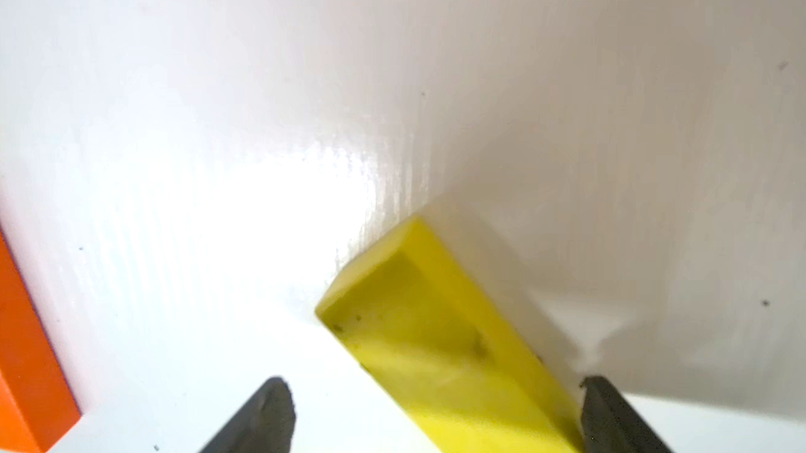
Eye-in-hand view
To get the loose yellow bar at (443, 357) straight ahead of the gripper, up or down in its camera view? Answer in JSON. {"answer": "up"}
